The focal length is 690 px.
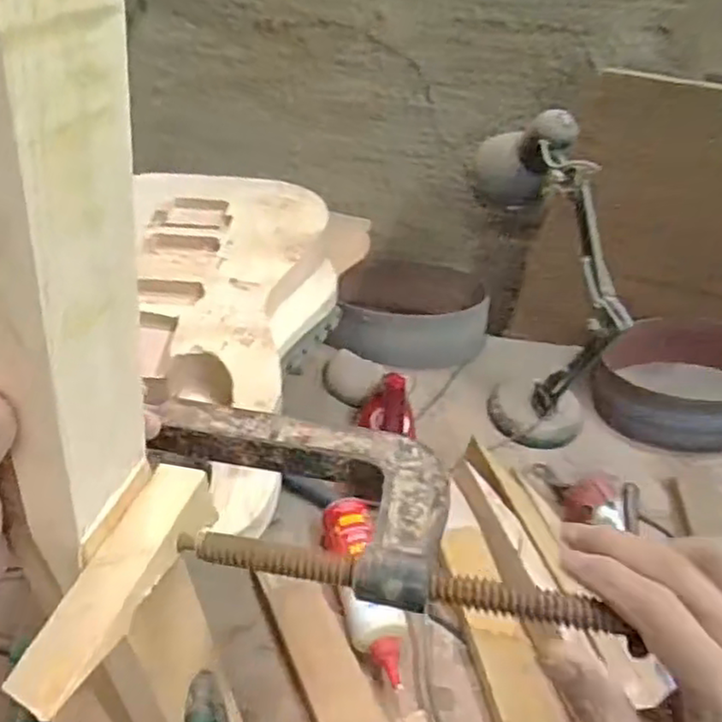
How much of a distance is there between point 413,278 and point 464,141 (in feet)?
0.810

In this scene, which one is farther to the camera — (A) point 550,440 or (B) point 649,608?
(A) point 550,440

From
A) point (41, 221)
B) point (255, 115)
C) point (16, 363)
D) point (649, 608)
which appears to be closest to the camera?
point (41, 221)

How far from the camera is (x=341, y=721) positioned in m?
0.713

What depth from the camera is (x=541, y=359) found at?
107.8cm

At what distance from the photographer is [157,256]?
74.1 centimetres

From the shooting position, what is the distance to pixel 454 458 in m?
1.014

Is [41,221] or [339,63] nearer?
[41,221]

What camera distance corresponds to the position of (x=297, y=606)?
0.785 m

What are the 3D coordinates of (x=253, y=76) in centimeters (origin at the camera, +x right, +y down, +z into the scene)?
(-16.1, -42.6, 102.7)

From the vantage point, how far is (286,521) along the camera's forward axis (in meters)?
0.928

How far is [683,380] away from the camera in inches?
42.98

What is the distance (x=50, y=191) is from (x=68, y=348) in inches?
2.57

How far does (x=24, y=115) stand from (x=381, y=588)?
0.235 meters

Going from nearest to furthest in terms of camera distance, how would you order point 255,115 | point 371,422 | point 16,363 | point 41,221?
point 41,221 → point 16,363 → point 371,422 → point 255,115

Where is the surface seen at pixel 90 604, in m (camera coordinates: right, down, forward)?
(-0.121, 0.109, 0.307)

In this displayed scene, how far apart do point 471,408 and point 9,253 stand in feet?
2.937

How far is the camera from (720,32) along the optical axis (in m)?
0.999

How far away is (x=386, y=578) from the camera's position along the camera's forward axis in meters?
0.313

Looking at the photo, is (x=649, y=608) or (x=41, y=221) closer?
(x=41, y=221)

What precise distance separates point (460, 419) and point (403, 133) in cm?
46.0

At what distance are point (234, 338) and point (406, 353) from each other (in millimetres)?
508

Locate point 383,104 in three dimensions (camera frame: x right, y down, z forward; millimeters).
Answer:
(35, -397, 1063)
